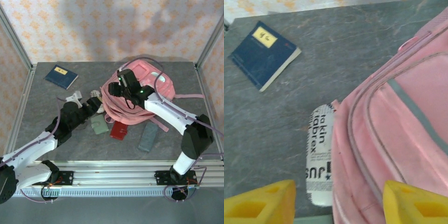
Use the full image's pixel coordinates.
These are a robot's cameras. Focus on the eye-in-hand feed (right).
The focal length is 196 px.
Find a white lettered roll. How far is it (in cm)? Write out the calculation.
Pixel: (320, 157)
Edge pixels: (318, 206), (321, 105)
Size in the image = √((321 - 318)² + (206 - 105)²) = 101 px
True size ≈ 15.7 cm
Depth = focal length × true size / size in the image = 196 × 15.7 / 101 = 30.5 cm
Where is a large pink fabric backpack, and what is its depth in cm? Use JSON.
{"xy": [427, 123], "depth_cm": 20.5}
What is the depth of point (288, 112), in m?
0.392
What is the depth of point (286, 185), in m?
0.083
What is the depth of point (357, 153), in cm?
23.3
